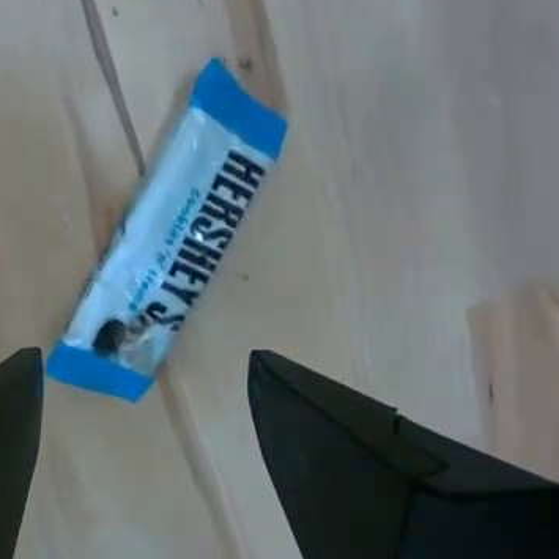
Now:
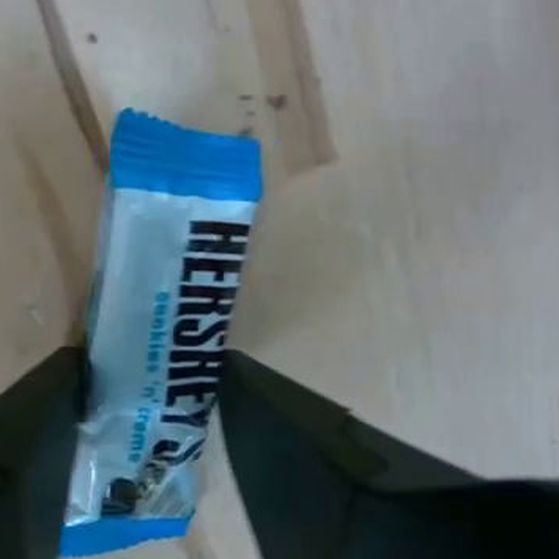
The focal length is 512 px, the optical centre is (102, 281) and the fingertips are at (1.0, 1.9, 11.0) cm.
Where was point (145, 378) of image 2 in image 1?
[162, 246]
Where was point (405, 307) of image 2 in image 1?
[343, 229]
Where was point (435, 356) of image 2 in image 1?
[366, 270]
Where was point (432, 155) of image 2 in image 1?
[359, 113]
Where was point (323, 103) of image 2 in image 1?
[279, 67]
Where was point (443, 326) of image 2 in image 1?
[371, 247]
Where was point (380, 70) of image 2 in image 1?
[318, 48]
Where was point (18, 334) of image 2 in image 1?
[56, 236]
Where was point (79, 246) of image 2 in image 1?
[103, 190]
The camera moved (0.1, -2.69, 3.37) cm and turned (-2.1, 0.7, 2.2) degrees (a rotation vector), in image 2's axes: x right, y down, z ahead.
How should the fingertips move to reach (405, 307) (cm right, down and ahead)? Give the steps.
Same point in image 1: (343, 229)
Lens distortion: small
Corrected for the turn = (343, 229) rotated by (2.1, -0.7, -2.2) degrees = (334, 201)
Shift in y = 201 - 307 = -106 px
Pixels from centre = 201 - 281 = -80 px
Depth = (focal length * move down - pixels from centre * move ahead) / shift = (512 * (-2.69) - (-80) * 3.37) / (-106) = (-1377.28 - (-269.6)) / (-106) = -1107.68 / (-106) = 10.4 cm
Right of the camera = (x - centre x) * depth / focal length = (405 - 102) * 10.4 / 512 = 6.2 cm
Down from the camera = (y - centre y) * depth / focal length = (307 - 281) * 10.4 / 512 = 0.5 cm
Offset = (right, down, depth) - fingertips = (6.2, 0.5, 10.4) - (1.0, 1.9, 11.0) = (5.2, -1.4, -0.6) cm
Between the fingers? no
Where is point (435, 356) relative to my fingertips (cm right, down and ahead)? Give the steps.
Same point in image 1: (366, 270)
Lens distortion: small
Corrected for the turn = (366, 270) rotated by (2.1, -0.7, -2.2) degrees = (358, 241)
Shift in y = 241 - 356 = -115 px
Pixels from centre = 241 - 281 = -40 px
Depth = (focal length * move down - pixels from centre * move ahead) / shift = (512 * (-2.69) - (-40) * 3.37) / (-115) = (-1377.28 - (-134.8)) / (-115) = -1242.48 / (-115) = 10.8 cm
Right of the camera = (x - centre x) * depth / focal length = (435 - 102) * 10.8 / 512 = 7.0 cm
Down from the camera = (y - centre y) * depth / focal length = (356 - 281) * 10.8 / 512 = 1.6 cm
Offset = (right, down, depth) - fingertips = (7.0, 1.6, 10.8) - (1.0, 1.9, 11.0) = (6.0, -0.3, -0.2) cm
Between the fingers? no
